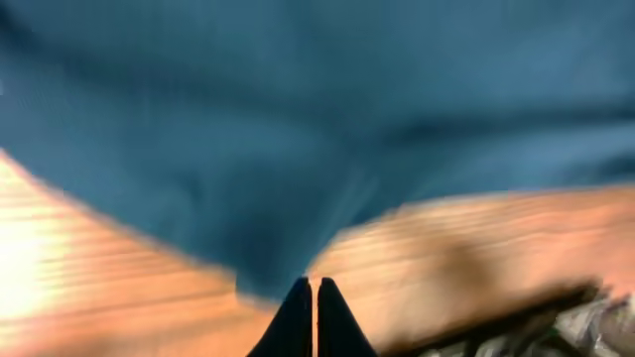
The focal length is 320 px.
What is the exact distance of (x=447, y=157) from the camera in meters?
0.237

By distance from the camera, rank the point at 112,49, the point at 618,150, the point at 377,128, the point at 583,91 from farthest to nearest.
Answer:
the point at 618,150 → the point at 583,91 → the point at 377,128 → the point at 112,49

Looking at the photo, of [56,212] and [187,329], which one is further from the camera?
[187,329]

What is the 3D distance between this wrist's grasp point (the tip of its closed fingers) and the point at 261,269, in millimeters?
125

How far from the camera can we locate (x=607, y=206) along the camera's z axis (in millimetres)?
355

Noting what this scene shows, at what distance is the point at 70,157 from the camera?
149 mm

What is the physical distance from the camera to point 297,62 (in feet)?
0.561

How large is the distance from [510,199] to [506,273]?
0.303 feet

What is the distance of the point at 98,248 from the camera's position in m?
0.168

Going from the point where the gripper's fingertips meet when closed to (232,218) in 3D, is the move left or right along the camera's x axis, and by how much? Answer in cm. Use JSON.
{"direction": "left", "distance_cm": 5.0}

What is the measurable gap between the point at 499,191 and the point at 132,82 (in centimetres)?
27.8

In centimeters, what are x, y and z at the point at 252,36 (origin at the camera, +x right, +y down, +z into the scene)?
(-3.2, -7.1, 15.8)

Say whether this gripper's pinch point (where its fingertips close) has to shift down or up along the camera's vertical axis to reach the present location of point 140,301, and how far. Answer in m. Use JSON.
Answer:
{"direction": "down", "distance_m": 0.039}

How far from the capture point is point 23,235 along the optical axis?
0.153 m

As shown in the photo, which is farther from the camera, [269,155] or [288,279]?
[288,279]

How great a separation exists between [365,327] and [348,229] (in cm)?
10.6

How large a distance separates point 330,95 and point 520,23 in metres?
0.145

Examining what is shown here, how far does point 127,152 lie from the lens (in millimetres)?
157

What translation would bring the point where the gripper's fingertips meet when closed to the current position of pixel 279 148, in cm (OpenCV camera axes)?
(-2.1, -5.2, 9.0)

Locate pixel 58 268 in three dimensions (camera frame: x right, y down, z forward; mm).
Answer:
(-134, 46, 165)

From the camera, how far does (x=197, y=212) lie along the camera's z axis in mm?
182

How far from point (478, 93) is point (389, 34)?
8.6cm

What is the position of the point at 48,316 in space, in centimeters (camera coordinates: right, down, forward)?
(-14.5, 7.4, 17.2)

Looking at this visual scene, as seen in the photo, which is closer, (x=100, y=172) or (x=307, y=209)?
(x=100, y=172)

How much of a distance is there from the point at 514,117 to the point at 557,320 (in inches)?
10.48

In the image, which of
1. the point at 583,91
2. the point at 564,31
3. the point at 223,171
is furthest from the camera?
the point at 583,91

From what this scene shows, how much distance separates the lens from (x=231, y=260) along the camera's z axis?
7.92 inches
